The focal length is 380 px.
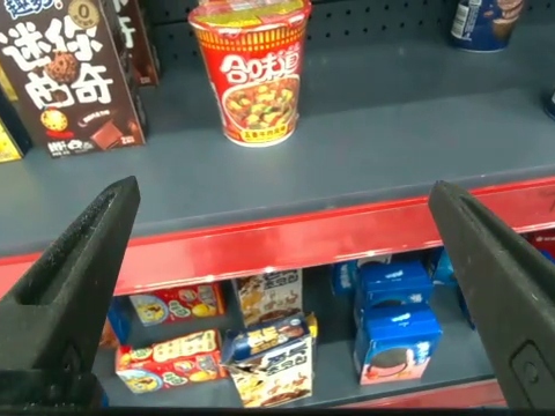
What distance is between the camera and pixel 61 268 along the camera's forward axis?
85 mm

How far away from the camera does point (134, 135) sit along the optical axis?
1.092 feet

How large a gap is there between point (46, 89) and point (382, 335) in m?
0.471

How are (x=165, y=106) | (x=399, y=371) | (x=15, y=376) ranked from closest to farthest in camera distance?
(x=15, y=376)
(x=165, y=106)
(x=399, y=371)

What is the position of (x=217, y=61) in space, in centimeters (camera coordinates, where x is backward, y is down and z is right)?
(-28.1, -10.9, -4.5)

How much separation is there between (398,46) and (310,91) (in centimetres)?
16.7

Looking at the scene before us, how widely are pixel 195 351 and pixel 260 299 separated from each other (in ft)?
0.402

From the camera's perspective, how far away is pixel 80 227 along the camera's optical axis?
9.4 centimetres

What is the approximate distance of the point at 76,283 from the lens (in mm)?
81

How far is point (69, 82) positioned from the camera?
0.949 ft

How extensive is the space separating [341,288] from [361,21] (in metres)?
0.420

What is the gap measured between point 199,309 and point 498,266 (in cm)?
56.8

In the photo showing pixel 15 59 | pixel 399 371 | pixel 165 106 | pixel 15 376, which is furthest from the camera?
pixel 399 371

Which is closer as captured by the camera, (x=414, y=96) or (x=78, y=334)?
(x=78, y=334)

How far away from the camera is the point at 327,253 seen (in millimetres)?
286

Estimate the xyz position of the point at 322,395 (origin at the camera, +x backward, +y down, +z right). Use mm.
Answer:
(-558, 277, 65)

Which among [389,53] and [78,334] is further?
[389,53]

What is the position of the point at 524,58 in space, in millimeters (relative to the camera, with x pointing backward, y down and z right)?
(-461, -175, 287)

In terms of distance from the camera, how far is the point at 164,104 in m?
0.399

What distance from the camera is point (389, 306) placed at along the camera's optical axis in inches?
21.76

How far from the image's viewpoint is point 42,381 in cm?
6.4

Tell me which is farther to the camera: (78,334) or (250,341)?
(250,341)

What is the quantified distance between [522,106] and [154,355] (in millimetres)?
541
